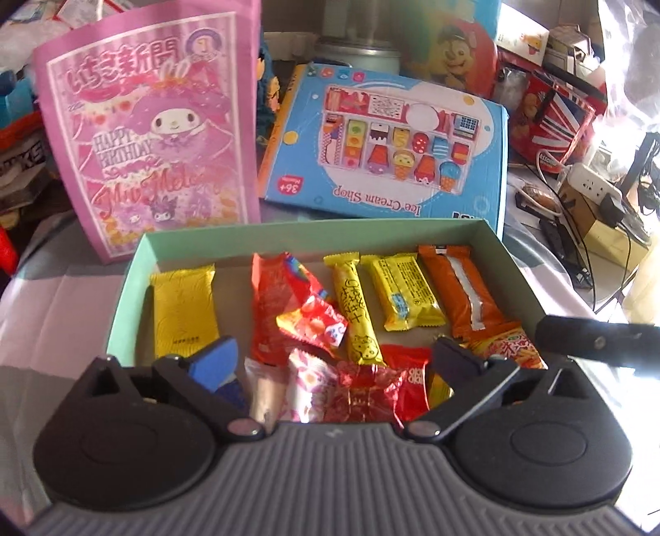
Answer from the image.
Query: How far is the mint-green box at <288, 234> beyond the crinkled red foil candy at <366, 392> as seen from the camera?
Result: Approximately 10.6 centimetres.
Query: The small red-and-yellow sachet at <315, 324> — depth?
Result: Approximately 23.4 centimetres.
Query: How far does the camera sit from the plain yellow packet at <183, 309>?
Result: Approximately 25.6 centimetres.
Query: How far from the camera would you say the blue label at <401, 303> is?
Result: Approximately 28.4 centimetres.
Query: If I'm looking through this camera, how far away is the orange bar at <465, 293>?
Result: Approximately 29.8 centimetres.
